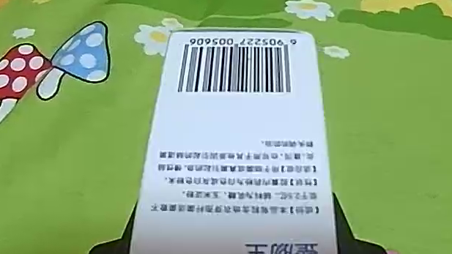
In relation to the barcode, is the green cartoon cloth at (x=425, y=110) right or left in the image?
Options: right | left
right

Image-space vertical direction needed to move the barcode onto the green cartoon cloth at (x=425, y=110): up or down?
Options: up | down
down

